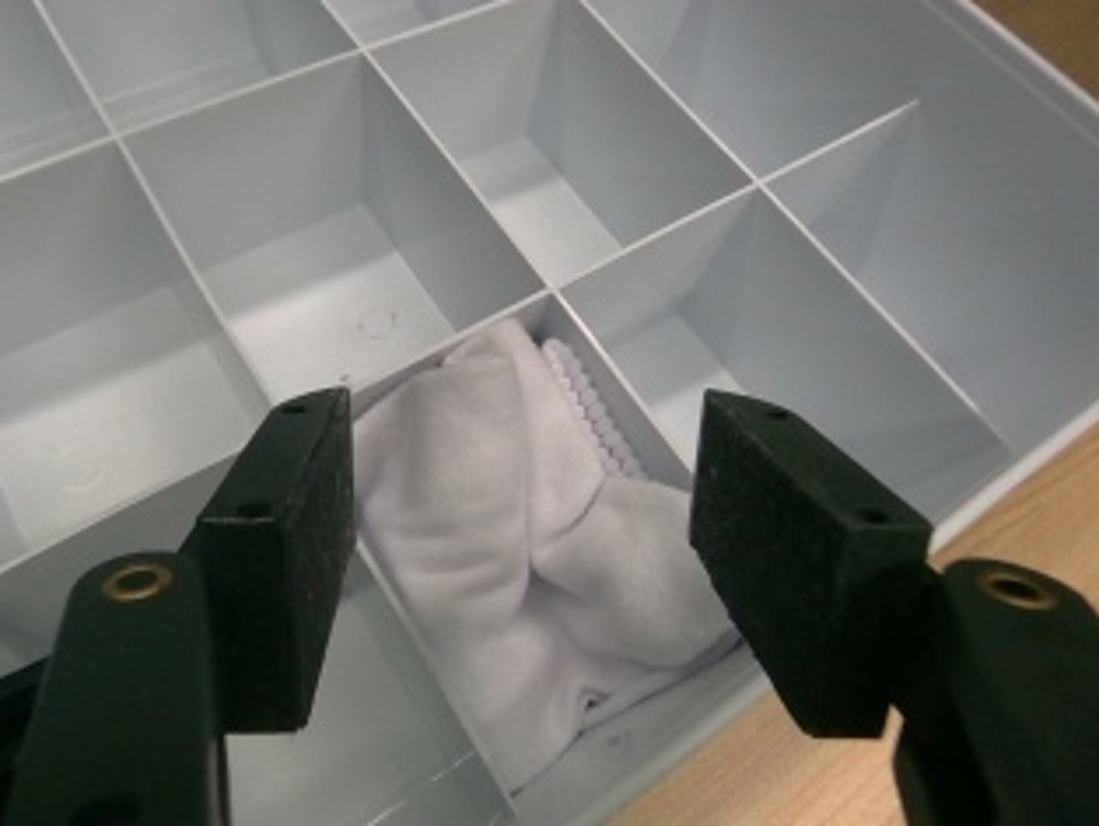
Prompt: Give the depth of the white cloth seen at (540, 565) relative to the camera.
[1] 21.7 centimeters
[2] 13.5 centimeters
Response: [1] 21.7 centimeters

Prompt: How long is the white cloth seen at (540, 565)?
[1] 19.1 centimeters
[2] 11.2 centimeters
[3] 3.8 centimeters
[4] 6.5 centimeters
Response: [2] 11.2 centimeters

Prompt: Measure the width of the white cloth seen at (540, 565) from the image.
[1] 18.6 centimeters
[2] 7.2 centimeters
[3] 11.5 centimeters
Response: [2] 7.2 centimeters

